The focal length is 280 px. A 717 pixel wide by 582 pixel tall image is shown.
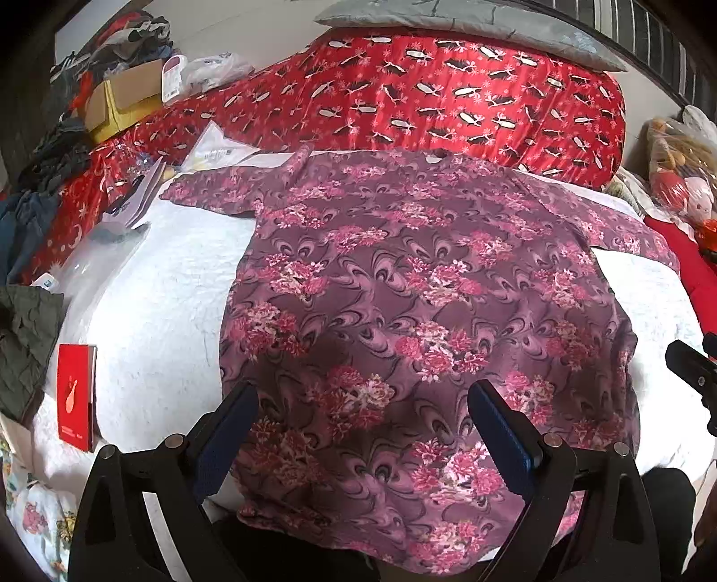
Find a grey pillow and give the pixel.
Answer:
(471, 27)

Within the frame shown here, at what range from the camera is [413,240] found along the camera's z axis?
1.039ft

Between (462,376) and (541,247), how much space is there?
0.740 feet

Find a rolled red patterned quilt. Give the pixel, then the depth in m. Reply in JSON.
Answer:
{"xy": [448, 98], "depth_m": 0.582}

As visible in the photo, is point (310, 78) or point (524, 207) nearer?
point (524, 207)

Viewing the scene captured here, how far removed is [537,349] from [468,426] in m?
0.100

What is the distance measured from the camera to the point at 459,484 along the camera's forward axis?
6.44 inches

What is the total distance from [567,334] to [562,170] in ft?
2.410

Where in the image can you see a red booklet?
(75,395)

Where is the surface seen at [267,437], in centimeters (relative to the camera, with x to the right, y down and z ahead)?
(-7.6, 11.7, 19.9)

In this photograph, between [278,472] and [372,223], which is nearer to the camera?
[278,472]

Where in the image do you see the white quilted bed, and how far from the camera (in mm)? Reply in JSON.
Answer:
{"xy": [157, 313], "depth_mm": 336}

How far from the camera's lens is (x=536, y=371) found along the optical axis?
0.664ft

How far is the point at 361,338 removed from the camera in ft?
0.801

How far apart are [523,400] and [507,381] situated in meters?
0.023

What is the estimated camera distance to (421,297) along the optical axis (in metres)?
0.266

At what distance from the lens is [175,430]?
0.767 ft

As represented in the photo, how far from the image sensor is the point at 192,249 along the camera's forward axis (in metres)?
0.420

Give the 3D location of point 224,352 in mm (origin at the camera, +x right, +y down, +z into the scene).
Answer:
(-132, 54, 244)

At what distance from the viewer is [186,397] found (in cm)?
25.9

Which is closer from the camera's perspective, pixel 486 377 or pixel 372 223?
pixel 486 377
